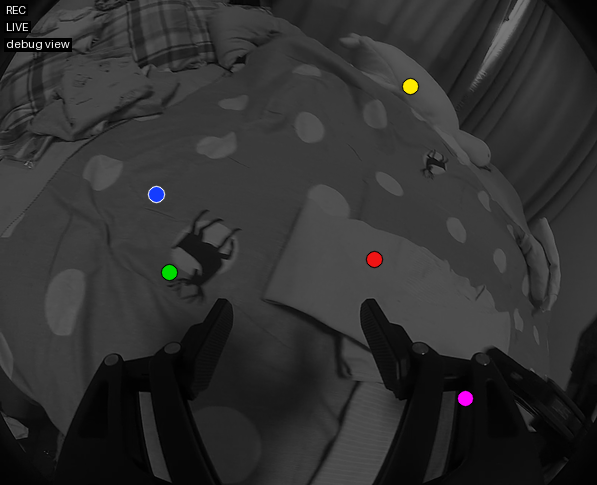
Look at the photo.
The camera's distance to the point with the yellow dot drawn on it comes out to nineteen inches.
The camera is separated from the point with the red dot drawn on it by twelve inches.
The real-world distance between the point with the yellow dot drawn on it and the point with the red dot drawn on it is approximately twenty-two inches.
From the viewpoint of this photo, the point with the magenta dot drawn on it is two inches away.
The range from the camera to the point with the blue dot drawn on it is nine inches.
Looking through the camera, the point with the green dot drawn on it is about seven inches away.
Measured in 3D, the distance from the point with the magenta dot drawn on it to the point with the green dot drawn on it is nine inches.
